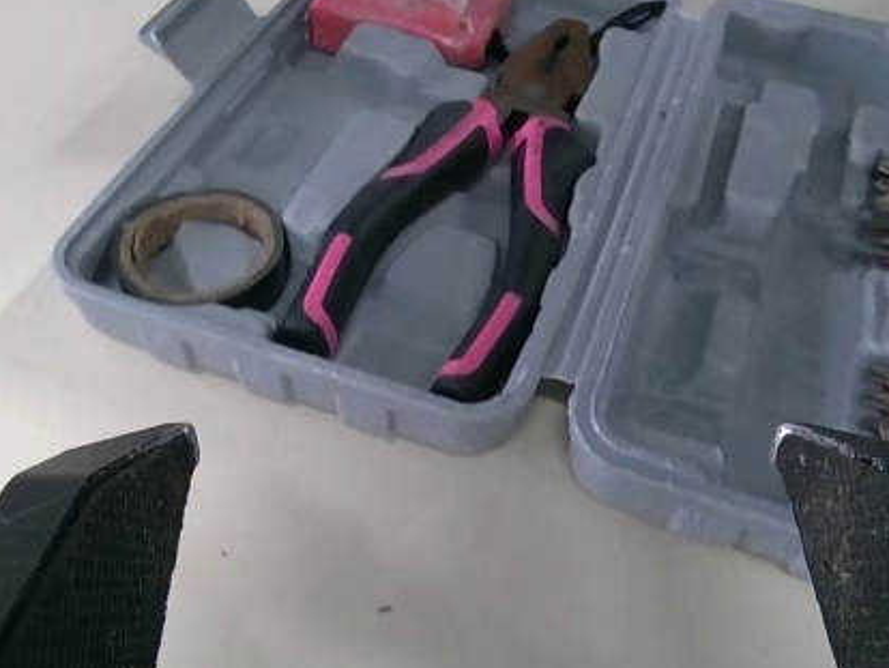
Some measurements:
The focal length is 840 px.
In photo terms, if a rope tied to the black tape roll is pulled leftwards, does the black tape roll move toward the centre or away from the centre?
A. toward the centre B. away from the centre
B
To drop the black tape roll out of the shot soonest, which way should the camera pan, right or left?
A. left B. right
B
